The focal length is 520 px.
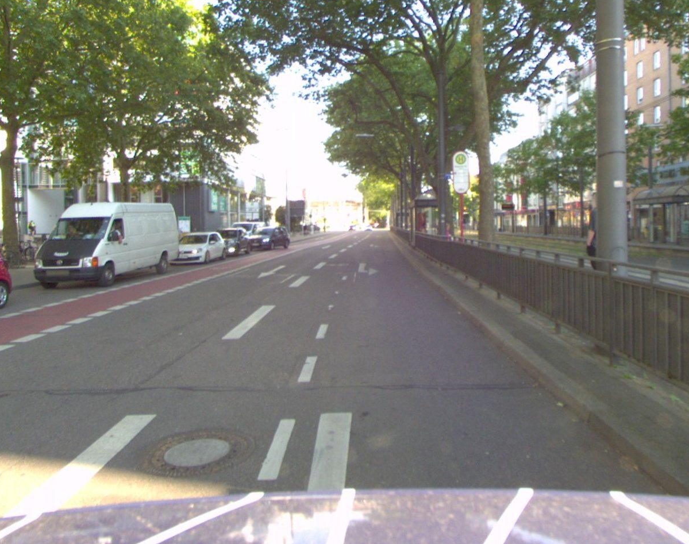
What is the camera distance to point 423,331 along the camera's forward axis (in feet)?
26.7

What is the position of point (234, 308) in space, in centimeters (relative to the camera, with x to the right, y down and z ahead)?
(-228, 74, 1091)

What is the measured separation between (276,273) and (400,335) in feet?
37.2

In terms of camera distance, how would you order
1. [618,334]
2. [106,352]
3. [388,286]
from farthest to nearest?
[388,286]
[106,352]
[618,334]

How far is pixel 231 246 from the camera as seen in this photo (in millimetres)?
28588

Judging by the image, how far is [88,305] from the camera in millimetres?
11967

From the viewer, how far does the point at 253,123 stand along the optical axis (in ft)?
118

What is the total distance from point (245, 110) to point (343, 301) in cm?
2775

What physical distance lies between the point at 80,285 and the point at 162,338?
7293mm

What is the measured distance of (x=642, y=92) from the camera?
55.2 meters

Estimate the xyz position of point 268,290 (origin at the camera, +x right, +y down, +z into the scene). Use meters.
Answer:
(-2.01, 0.45, 13.85)

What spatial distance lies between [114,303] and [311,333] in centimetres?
621

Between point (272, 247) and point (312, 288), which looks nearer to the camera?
point (312, 288)

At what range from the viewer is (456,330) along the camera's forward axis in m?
8.15

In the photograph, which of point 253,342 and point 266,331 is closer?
point 253,342

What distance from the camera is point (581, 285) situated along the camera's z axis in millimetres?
5419

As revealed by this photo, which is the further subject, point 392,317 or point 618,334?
point 392,317

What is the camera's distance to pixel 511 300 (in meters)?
8.29

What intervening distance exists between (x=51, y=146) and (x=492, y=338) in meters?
31.9

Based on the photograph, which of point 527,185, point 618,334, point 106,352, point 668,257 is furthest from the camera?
point 527,185

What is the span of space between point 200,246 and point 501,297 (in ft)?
58.4

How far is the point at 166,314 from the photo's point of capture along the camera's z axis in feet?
34.6

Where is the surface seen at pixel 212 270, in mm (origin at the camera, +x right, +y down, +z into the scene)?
(-5311, -123, 21086)
